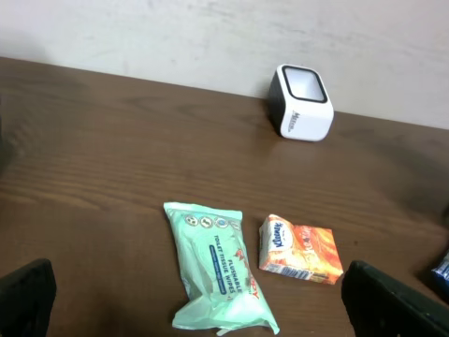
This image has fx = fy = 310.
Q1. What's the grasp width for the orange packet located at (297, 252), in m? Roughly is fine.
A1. 0.05 meters

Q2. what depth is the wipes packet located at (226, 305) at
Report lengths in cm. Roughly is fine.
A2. 23 centimeters

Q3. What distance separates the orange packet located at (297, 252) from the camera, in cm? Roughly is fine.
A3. 28 centimeters

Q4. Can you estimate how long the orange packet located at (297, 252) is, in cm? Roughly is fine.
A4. 8 centimeters

